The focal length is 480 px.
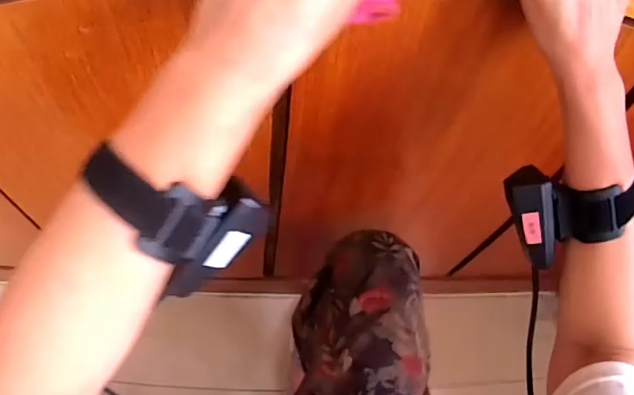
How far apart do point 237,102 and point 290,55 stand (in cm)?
3.2

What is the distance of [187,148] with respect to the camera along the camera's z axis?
19.4 cm

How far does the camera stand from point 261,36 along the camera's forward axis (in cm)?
19.5

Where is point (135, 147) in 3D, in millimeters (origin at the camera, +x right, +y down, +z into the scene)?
(-78, -22, 196)

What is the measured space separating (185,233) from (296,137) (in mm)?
242

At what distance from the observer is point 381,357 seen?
0.493 meters

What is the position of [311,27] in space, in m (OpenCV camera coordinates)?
(0.000, -0.075, 0.206)

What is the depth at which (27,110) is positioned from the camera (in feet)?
1.149

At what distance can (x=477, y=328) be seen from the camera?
112.5cm

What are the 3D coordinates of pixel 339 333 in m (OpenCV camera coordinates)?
(0.029, 0.147, 0.514)

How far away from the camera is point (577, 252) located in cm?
30.6

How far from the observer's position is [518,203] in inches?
12.26

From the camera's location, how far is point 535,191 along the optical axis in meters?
0.305

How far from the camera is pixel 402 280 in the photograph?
1.669 feet

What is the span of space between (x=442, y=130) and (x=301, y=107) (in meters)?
0.138
